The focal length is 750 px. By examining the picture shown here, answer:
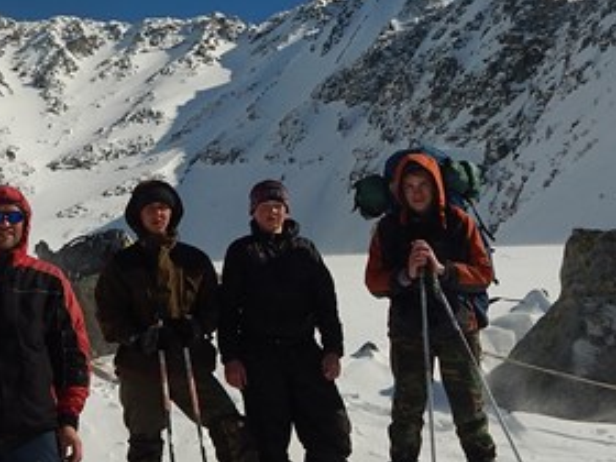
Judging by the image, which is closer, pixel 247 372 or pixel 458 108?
pixel 247 372

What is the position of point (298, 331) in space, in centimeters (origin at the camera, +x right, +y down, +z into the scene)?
(-7, 60, 457)

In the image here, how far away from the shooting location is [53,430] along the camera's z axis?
370cm

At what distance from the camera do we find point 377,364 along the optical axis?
9407mm

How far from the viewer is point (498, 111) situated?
6380cm

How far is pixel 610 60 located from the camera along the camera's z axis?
2149 inches

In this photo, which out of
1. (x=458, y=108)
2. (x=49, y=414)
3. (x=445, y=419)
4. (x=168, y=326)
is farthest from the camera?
(x=458, y=108)

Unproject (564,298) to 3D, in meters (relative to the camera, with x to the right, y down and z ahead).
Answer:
(3.00, 0.78, 9.25)

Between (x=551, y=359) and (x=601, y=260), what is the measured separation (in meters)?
1.33

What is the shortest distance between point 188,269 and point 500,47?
6923 cm

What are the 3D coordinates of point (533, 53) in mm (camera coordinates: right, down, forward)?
(19209, -15320, 65818)

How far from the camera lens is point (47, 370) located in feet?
12.1

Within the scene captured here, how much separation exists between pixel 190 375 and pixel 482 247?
2.09 metres

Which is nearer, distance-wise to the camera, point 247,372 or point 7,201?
point 7,201

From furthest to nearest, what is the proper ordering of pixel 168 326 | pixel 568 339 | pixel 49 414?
pixel 568 339 > pixel 168 326 > pixel 49 414

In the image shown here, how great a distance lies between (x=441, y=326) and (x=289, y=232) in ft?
3.83

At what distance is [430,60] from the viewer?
78.3 metres

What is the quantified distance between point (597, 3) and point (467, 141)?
52.4 feet

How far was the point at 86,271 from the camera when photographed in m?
12.8

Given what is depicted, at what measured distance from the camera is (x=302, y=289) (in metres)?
4.60

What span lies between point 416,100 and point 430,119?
4742 mm

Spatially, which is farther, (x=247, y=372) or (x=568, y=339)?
(x=568, y=339)

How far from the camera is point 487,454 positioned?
4.95 m
